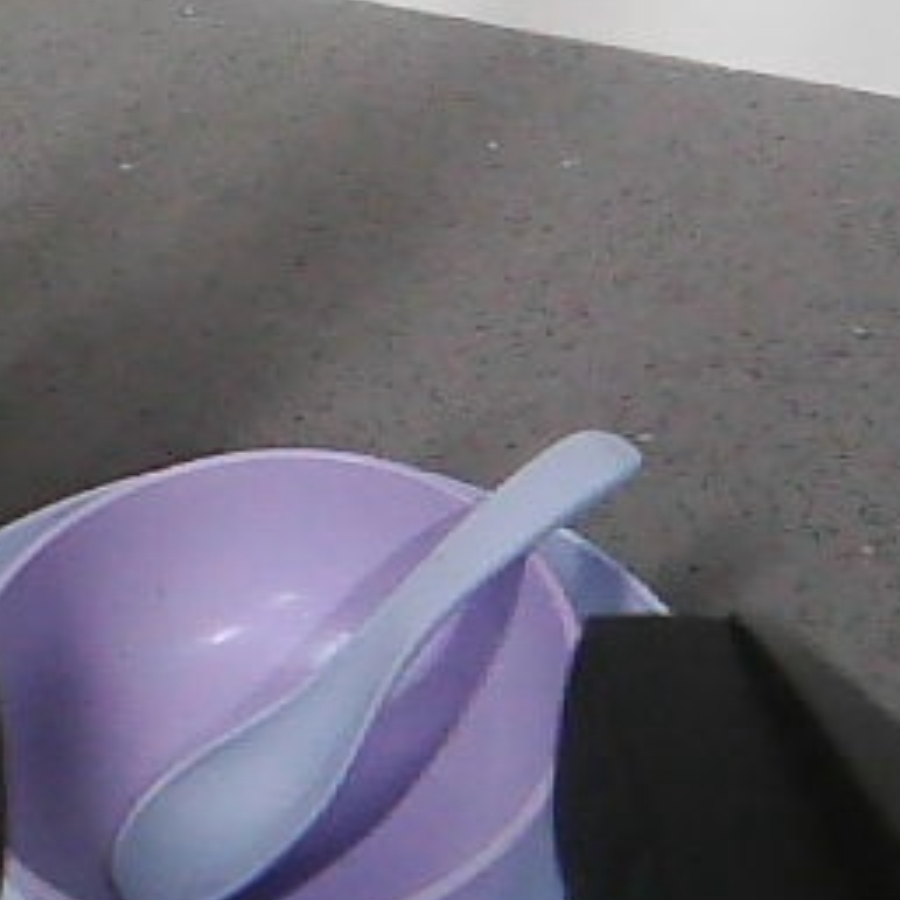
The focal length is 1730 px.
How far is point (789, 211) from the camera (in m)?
0.586
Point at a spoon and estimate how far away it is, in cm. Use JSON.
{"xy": [236, 800], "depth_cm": 38.5}
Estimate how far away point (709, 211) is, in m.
0.591
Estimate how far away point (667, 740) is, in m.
0.101
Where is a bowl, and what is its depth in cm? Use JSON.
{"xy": [197, 590], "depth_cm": 42.4}
